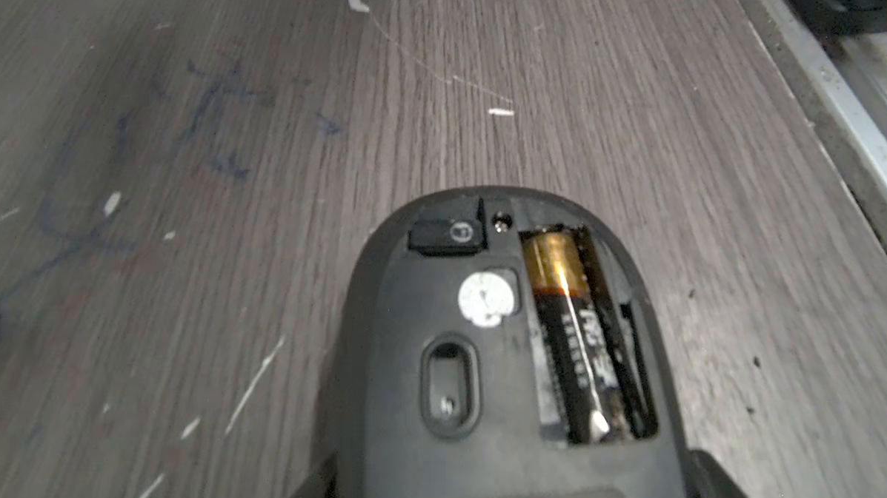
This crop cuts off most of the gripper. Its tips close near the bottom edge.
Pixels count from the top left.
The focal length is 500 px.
(1) What is the Euclidean distance from the gripper fingertips to the black mouse at (506, 375)?
Solution: 2.8 cm.
